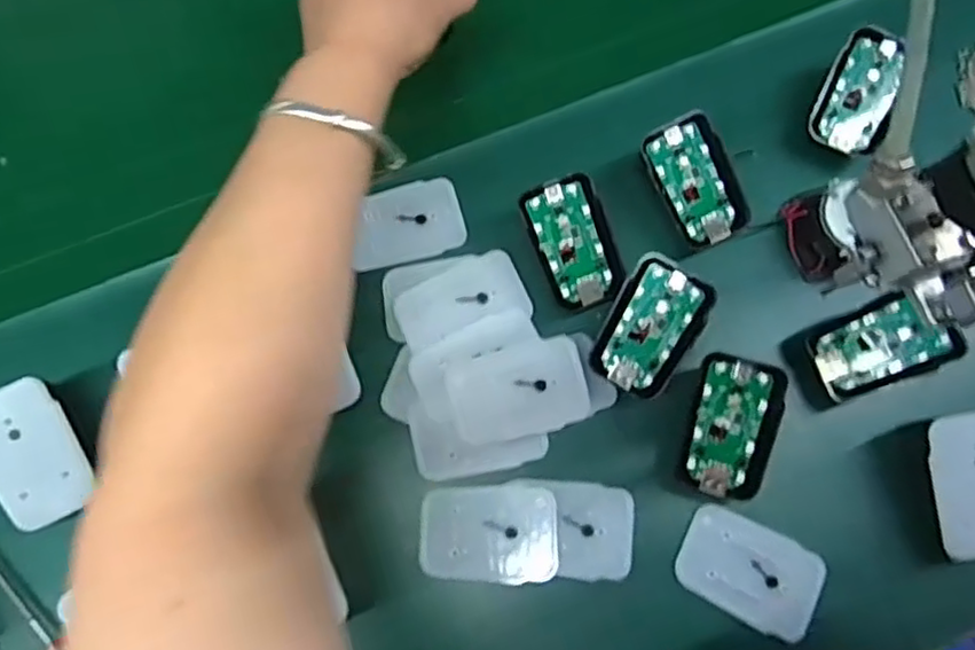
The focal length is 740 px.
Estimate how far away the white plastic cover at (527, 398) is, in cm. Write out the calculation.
Edges: (450, 407), (585, 374)
Physical size ≈ 7.2 cm
Size in the image = √((585 - 450)² + (407 - 374)²) = 139 px
Depth = focal length × physical size / size in the image = 740 × 7.2 / 139 = 38.3 cm
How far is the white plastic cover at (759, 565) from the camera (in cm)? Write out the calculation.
Edges: (682, 540), (818, 605)
Physical size ≈ 7.7 cm
Size in the image = √((818 - 682)² + (605 - 540)²) = 151 px
Depth = focal length × physical size / size in the image = 740 × 7.7 / 151 = 37.7 cm
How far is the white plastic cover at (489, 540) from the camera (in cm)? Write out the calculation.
Edges: (420, 533), (558, 533)
Physical size ≈ 7.2 cm
Size in the image = 558 - 420 = 138 px
Depth = focal length × physical size / size in the image = 740 × 7.2 / 138 = 38.6 cm
